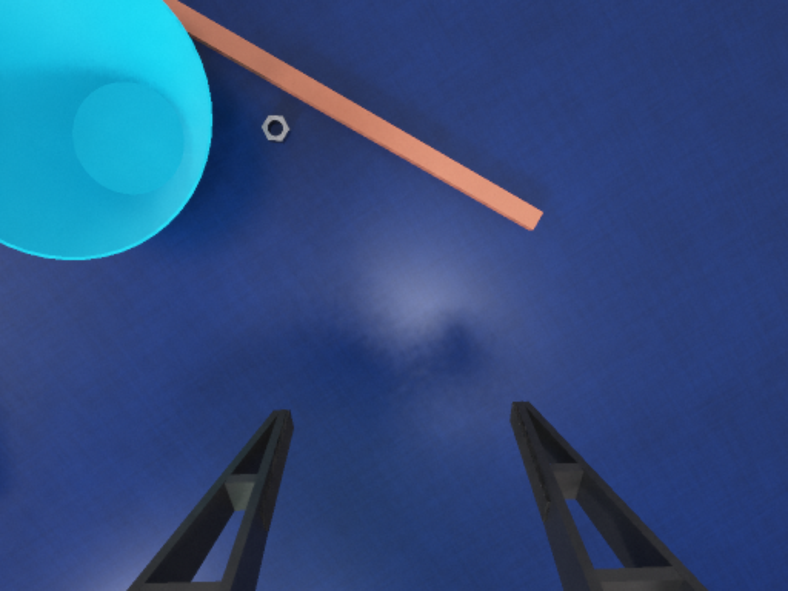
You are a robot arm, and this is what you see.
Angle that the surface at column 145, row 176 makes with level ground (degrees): 0 degrees
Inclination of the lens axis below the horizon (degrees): 82 degrees
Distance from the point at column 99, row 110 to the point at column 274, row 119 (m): 0.070 m
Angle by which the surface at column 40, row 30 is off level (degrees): 58 degrees
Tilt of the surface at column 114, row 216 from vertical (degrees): 32 degrees
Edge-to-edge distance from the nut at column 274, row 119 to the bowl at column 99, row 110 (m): 0.025 m
